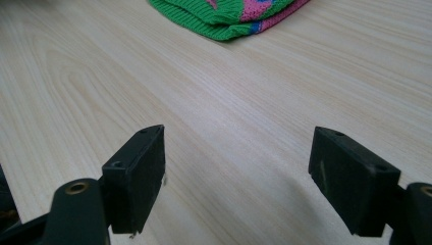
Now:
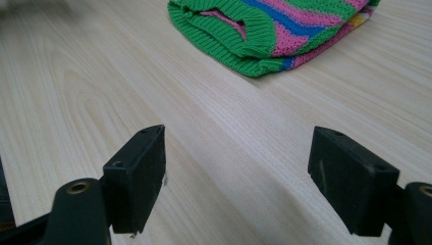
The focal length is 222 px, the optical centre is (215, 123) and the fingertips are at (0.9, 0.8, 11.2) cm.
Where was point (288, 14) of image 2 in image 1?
out of view
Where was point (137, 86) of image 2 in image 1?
[118, 58]
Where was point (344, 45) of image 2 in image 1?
[306, 10]
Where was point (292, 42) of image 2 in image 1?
[258, 6]
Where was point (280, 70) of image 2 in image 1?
[249, 34]
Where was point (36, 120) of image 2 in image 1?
[21, 95]
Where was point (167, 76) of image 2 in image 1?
[146, 47]
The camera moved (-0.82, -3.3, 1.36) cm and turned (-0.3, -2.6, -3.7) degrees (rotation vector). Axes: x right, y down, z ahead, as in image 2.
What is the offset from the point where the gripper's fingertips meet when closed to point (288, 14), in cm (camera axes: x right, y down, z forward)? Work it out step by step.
Same point in image 1: out of view, so can't triangulate
Depth ≈ 18.3 cm
Right of the camera = (x − centre x) × depth ÷ focal length = (288 − 215) × 18.3 ÷ 222 = 6.0 cm
Down from the camera = (y − centre y) × depth ÷ focal length = (14 − 123) × 18.3 ÷ 222 = -9.0 cm
Offset = (right, down, depth) − fingertips = (6.0, -9.0, 18.3) − (0.9, 0.8, 11.2) = (5.1, -9.8, 7.1) cm
Would the fingertips close on that exact spot? no
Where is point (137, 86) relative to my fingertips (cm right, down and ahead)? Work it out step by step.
Same point in image 1: (118, 58)
Lens distortion: small
With the camera's turn undone = (118, 58) rotated by (0.3, 2.6, 3.7) degrees = (134, 52)
Shift in y = 52 − 86 = -34 px
Pixels from centre = 52 − 123 = -71 px
Depth = (focal length × move down − pixels from centre × move ahead) ÷ shift = (222 × (-3.3) − (-71) × 1.36) ÷ (-34) = (-732.6 − (-96.56)) ÷ (-34) = -636.04 ÷ (-34) = 18.7 cm
Right of the camera = (x − centre x) × depth ÷ focal length = (137 − 215) × 18.7 ÷ 222 = -6.6 cm
Down from the camera = (y − centre y) × depth ÷ focal length = (86 − 123) × 18.7 ÷ 222 = -3.1 cm
Offset = (right, down, depth) − fingertips = (-6.6, -3.1, 18.7) − (0.9, 0.8, 11.2) = (-7.5, -3.9, 7.5) cm
Would the fingertips close on that exact spot? no
